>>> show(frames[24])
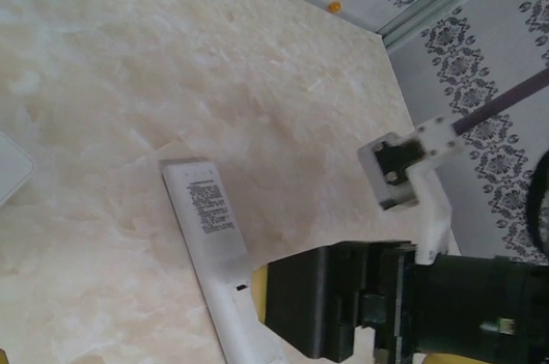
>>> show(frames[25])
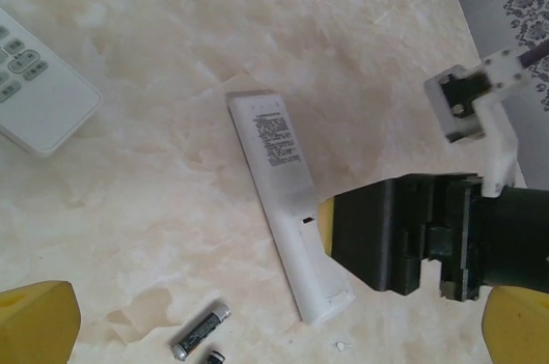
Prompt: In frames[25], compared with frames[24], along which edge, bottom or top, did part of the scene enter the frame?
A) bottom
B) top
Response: A

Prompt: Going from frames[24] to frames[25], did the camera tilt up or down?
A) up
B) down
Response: B

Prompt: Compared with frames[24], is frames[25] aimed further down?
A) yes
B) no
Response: A

